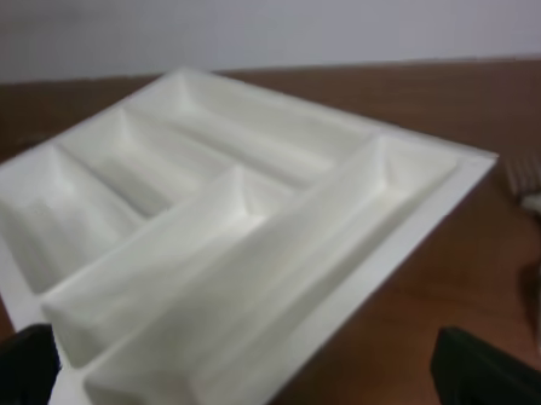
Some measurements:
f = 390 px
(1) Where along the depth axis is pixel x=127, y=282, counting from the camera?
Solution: About 0.315 m from the camera.
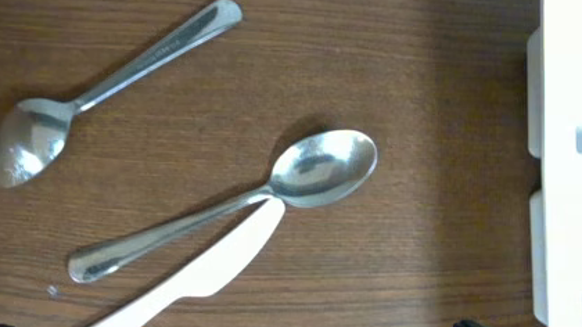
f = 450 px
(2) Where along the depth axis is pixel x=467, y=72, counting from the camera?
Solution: About 0.315 m from the camera.
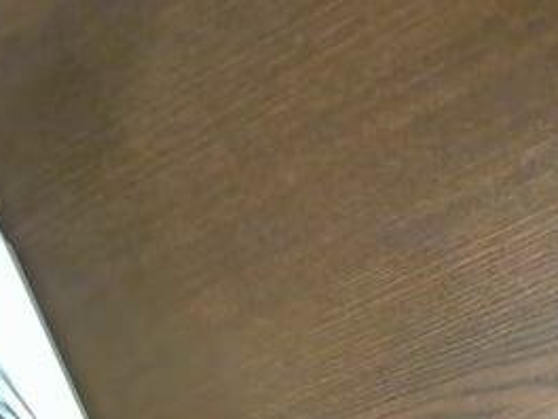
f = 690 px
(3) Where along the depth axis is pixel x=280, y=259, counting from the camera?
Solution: About 0.326 m from the camera.
